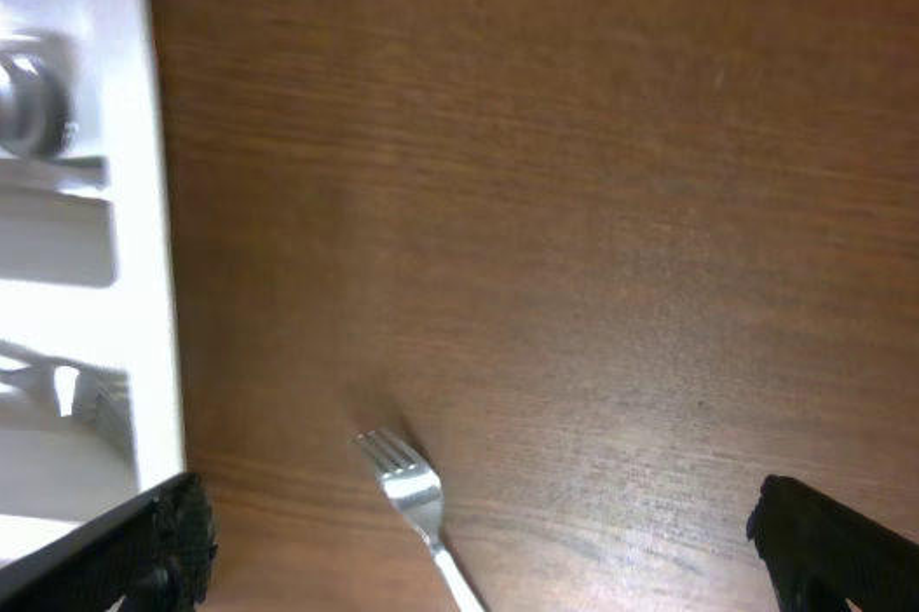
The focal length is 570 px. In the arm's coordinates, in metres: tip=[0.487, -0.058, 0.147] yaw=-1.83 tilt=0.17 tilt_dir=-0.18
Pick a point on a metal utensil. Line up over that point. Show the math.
Metal utensil: at (7, 95)
Spot straight below the gripper: (488, 287)
Gap right in the image ≈ -0.194 m
Gap up in the image ≈ 0.079 m
Image right, in the arm's axes = (cos(yaw), sin(yaw)) = (cos(-1.83), sin(-1.83)) = (-0.256, -0.967)
Image up, in the arm's axes = (-sin(yaw), cos(yaw)) = (0.967, -0.256)
Move = gap right · image right + gap up · image up = -0.194 · (-0.256, -0.967) + 0.079 · (0.967, -0.256) = (0.126, 0.167) m
Goal = tip + move = (0.487, -0.058) + (0.126, 0.167) = (0.613, 0.109) m
Distance to move = √(0.126² + 0.167²) = 0.209 m
Lined up to begin with (within 0.02 m)? 0.209 ≥ 0.02, so no
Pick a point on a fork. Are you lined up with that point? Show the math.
Fork: at (403, 471)
Spot straight below the gripper: (488, 287)
Gap right in the image ≈ -0.039 m
Gap up in the image ≈ -0.091 m
Image right, in the arm's axes = (cos(yaw), sin(yaw)) = (cos(-1.83), sin(-1.83)) = (-0.256, -0.967)
Image up, in the arm's axes = (-sin(yaw), cos(yaw)) = (0.967, -0.256)
Move = gap right · image right + gap up · image up = -0.039 · (-0.256, -0.967) + (-0.091) · (0.967, -0.256) = (-0.078, 0.061) m
Goal = tip + move = (0.487, -0.058) + (-0.078, 0.061) = (0.409, 0.003) m
Distance to move = √((-0.078)² + 0.061²) = 0.099 m
Lined up (within 0.02 m)? 0.099 ≥ 0.02, so no
